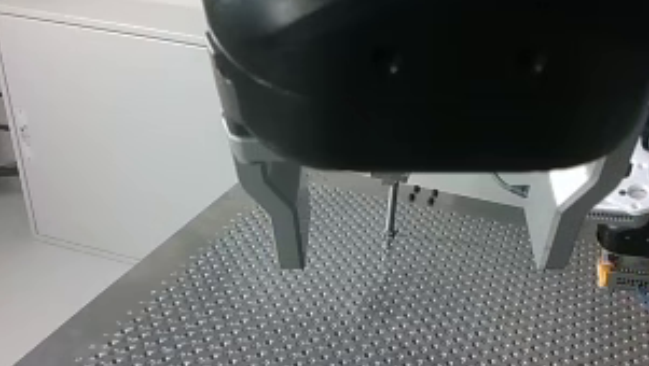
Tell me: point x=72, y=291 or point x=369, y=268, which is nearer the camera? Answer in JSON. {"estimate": "point x=369, y=268"}
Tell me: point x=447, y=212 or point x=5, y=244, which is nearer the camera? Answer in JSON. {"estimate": "point x=447, y=212"}
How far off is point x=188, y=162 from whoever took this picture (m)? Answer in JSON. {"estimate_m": 1.73}
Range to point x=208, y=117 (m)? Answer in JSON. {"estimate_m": 1.65}
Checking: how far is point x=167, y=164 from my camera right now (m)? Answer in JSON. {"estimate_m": 1.76}
